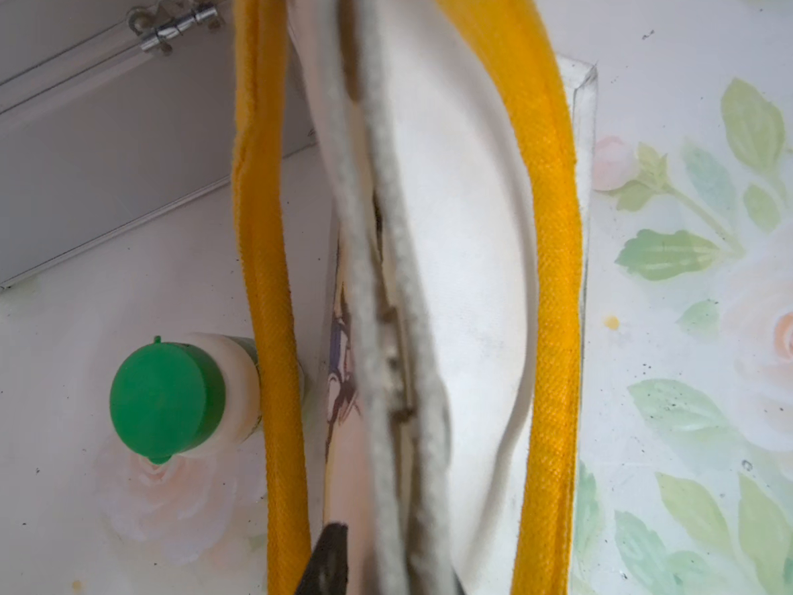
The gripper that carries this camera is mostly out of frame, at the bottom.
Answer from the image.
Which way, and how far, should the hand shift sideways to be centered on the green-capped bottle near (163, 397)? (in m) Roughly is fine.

Estimate: 0.08 m left.

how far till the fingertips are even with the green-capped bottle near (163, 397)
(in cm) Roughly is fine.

It's 7 cm.

